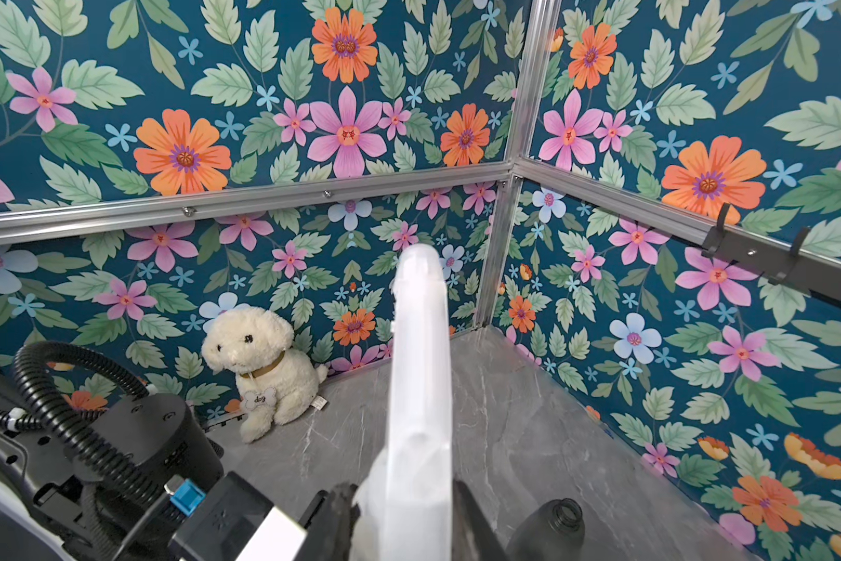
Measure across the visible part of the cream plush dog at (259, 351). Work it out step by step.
Physical span ≈ 22.2 cm
Opposite edges: (239, 309), (292, 420)
Apparent span = √((292 - 239)² + (420 - 309)²) = 123 px
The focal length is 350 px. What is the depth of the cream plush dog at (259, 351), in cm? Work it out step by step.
Distance from the camera = focal length × physical span / apparent span = 350 × 22.2 / 123 = 63.2 cm
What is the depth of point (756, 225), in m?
0.456
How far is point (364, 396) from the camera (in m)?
0.744
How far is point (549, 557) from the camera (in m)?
0.433
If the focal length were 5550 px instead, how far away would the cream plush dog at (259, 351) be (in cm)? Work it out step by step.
Distance from the camera = focal length × physical span / apparent span = 5550 × 22.2 / 123 = 1001.7 cm
